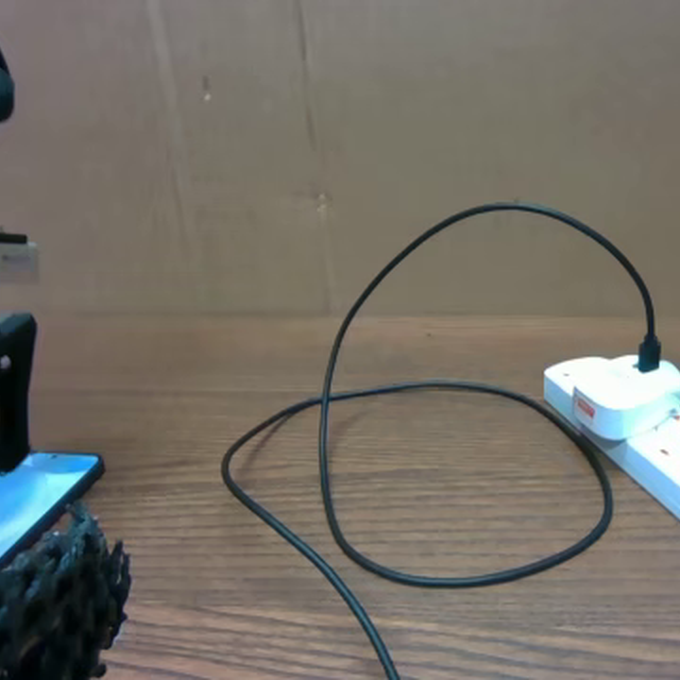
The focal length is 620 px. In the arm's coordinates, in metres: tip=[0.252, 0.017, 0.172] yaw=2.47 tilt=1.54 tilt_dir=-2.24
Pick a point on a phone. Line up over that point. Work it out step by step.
Phone: at (8, 509)
Where the gripper would land: below the image
Offset right in the image ≈ -0.270 m
Offset up in the image ≈ 0.217 m
Image right, in the arm's axes = (cos(yaw), sin(yaw)) = (cos(2.47), sin(2.47)) = (-0.783, 0.622)
Image up, in the arm's axes = (-sin(yaw), cos(yaw)) = (-0.622, -0.783)
Move = offset right × image right + offset up × image up = -0.270 × (-0.783, 0.622) + 0.217 × (-0.622, -0.783) = (0.076, -0.338) m
Goal = tip + move = (0.252, 0.017) + (0.076, -0.338) = (0.328, -0.321) m
Length of the move = √(0.076² + (-0.338)²) = 0.346 m
Lined up already (within 0.02 m)? 0.346 ≥ 0.02, so no
